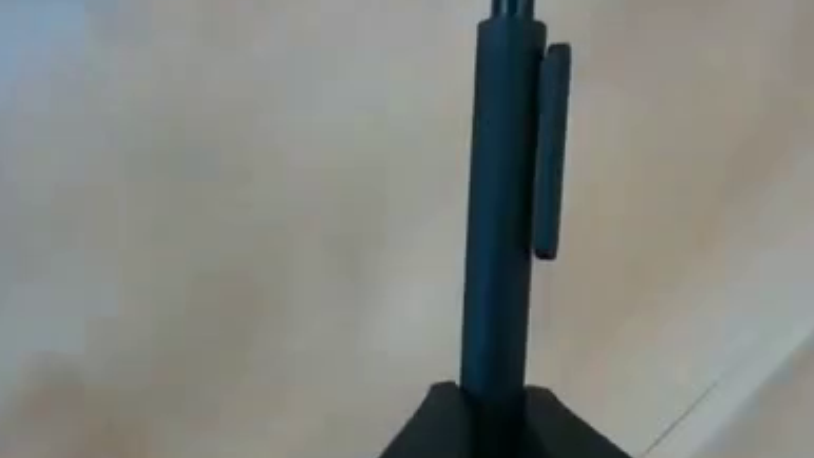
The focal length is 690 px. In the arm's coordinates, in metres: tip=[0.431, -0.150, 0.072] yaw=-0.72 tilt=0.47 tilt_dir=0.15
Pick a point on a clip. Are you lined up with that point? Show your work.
Clip: at (549, 144)
Where the gripper would land: (396, 381)
Gap right in the image: about 0.000 m
Gap up in the image: about 0.040 m
Image right, in the arm's axes = (cos(yaw), sin(yaw)) = (cos(-0.72), sin(-0.72)) = (0.752, -0.659)
Image up, in the arm's axes = (-sin(yaw), cos(yaw)) = (0.659, 0.752)
Move = gap right * image right + gap up * image up = 0.000 * (0.752, -0.659) + 0.040 * (0.659, 0.752) = (0.026, 0.030) m
Goal = tip + move = (0.431, -0.150) + (0.026, 0.030) = (0.457, -0.120) m
Distance to move = sqrt(0.026^2 + 0.030^2) = 0.040 m
Lined up (within 0.02 m)? 0.040 >= 0.02, so no
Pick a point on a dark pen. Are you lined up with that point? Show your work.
Dark pen: at (502, 163)
Where the gripper would land: (396, 381)
Gap right in the image: about -0.006 m, ignoring height (the point only appears right of the landing spot because of the viewpoint)
Gap up in the image: about 0.037 m
Image right, in the arm's axes = (cos(yaw), sin(yaw)) = (cos(-0.72), sin(-0.72)) = (0.752, -0.659)
Image up, in the arm's axes = (-sin(yaw), cos(yaw)) = (0.659, 0.752)
Move = gap right * image right + gap up * image up = -0.006 * (0.752, -0.659) + 0.037 * (0.659, 0.752) = (0.020, 0.032) m
Goal = tip + move = (0.431, -0.150) + (0.020, 0.032) = (0.451, -0.118) m
Distance to move = sqrt(0.020^2 + 0.032^2) = 0.038 m
Lined up (within 0.02 m)? 0.038 >= 0.02, so no
